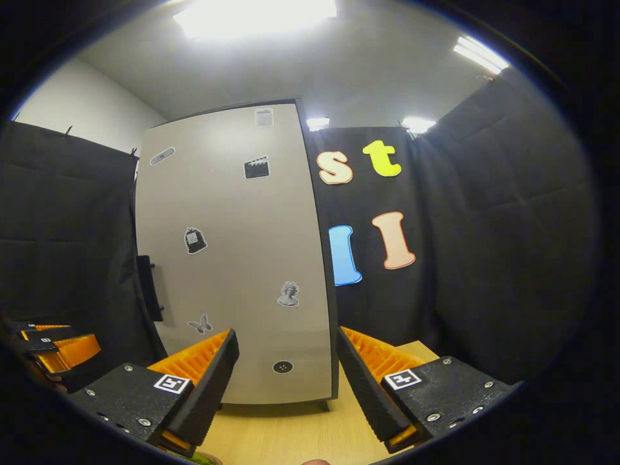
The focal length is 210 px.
Query: How far does the spot at (445, 250) lie from the point of view of this shot?
Result: ~78.8 cm.
Query: Between the spot at (436, 128) and the spot at (451, 174), how far is it?
Result: ~28.0 cm.
Query: Please tell me the depth of the spot at (436, 128) as seen from the camera.
Result: ~74.7 cm.
Query: dist the spot at (377, 213) to the spot at (436, 160)?
Result: ~45.0 cm.
Query: Depth reading at the spot at (451, 174)?
Result: ~73.6 cm.
Query: How far away does the spot at (447, 222) sit from the point where this was shot?
Result: ~78.7 cm.
